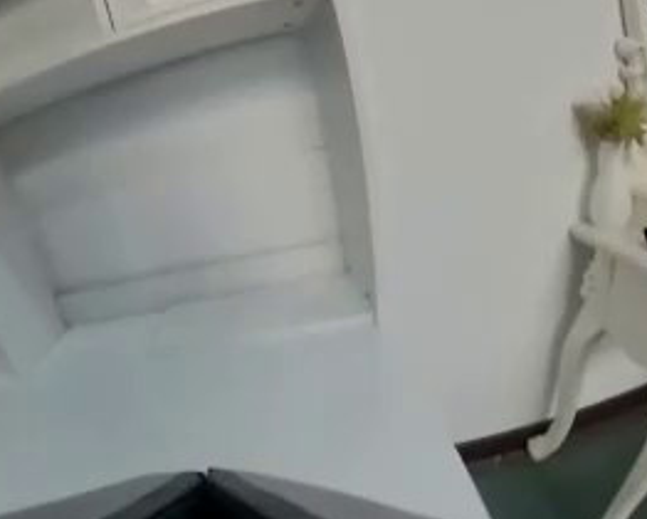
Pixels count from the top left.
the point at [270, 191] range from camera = 75cm
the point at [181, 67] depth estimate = 63cm
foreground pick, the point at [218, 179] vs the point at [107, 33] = the point at [107, 33]
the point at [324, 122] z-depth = 69cm
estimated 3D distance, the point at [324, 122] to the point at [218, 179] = 23cm
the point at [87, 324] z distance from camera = 74cm
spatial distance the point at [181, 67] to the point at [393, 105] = 41cm
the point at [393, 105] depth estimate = 73cm
